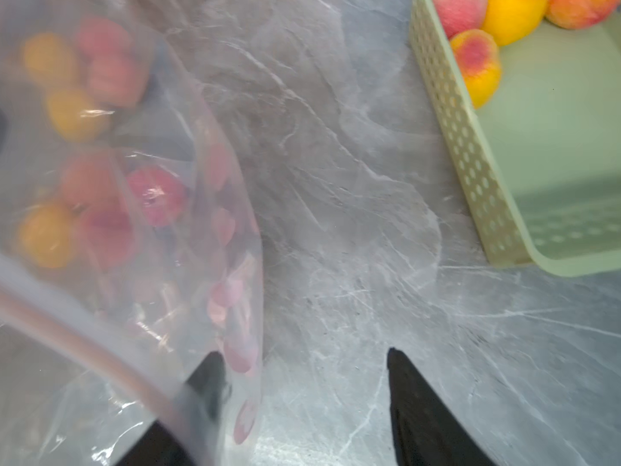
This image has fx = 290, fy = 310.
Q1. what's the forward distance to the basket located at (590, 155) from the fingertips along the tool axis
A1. 20.1 centimeters.

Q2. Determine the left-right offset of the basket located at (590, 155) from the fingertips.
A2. Right: 26.7 centimeters.

